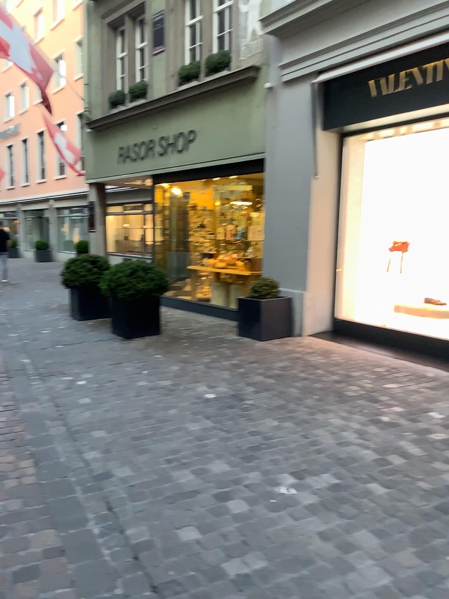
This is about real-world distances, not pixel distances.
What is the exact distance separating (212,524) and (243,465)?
1.99ft

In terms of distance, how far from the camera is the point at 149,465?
285 centimetres

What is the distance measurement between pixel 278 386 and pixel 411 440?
1353 mm

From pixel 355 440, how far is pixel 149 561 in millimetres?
1645

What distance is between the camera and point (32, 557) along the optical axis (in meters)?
2.03

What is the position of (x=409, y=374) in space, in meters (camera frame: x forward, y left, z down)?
(4.53, -1.69, 0.74)

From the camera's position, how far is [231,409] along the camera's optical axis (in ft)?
12.3

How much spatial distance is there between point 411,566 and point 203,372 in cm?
290

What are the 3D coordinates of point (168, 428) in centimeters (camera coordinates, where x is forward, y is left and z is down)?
(339, 38, 92)

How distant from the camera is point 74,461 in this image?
2.90m

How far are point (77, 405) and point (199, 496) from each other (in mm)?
1671

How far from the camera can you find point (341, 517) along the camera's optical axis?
232 cm

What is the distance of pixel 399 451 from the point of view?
3.01m

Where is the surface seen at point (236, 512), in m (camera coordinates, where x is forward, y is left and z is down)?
(2.37, -0.06, 1.04)

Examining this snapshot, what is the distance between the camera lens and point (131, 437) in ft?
10.6

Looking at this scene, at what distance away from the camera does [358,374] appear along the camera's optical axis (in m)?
4.55

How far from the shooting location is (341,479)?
268cm
